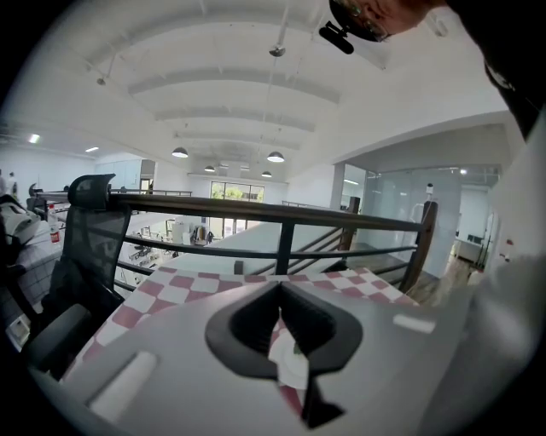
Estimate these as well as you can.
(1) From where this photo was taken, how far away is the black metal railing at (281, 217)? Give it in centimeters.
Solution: approximately 58.7 centimeters
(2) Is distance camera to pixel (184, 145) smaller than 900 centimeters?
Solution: yep
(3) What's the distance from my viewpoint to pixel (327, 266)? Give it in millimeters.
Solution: approximately 2753 millimeters
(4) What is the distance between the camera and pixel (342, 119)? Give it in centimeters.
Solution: approximately 275.9 centimeters
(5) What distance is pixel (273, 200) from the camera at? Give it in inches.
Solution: approximately 249.3 inches
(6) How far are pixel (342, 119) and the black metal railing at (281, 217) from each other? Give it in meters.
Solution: approximately 3.909 meters
